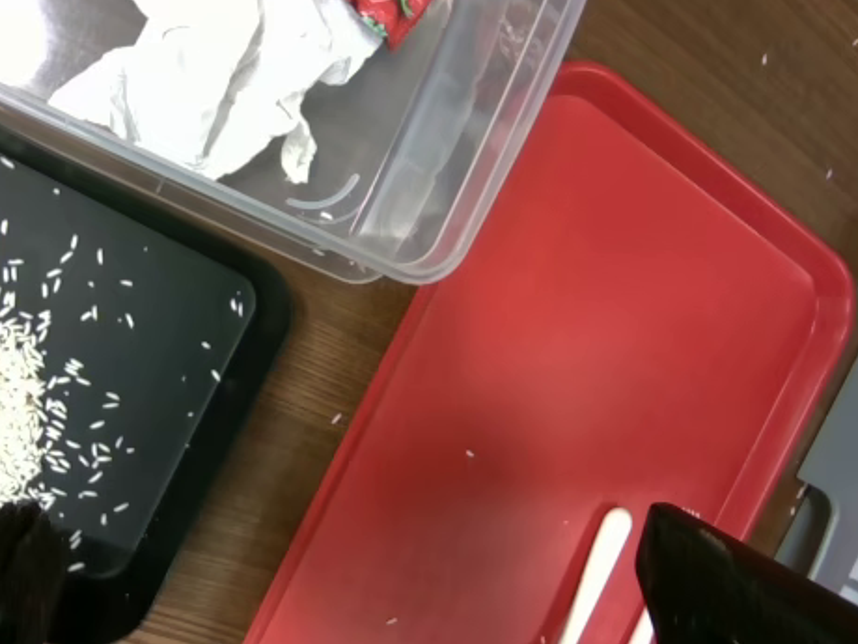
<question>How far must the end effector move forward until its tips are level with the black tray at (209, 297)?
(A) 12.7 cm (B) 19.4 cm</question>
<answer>B</answer>
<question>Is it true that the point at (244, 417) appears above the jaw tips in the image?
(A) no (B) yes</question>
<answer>B</answer>
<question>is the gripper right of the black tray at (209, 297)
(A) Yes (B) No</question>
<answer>A</answer>
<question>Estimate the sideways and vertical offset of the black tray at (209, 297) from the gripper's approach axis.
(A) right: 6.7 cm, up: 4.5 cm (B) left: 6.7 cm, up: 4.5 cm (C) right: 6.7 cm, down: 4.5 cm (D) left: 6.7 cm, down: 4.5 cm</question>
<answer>D</answer>
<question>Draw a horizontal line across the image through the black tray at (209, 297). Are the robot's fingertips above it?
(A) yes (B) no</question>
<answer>B</answer>
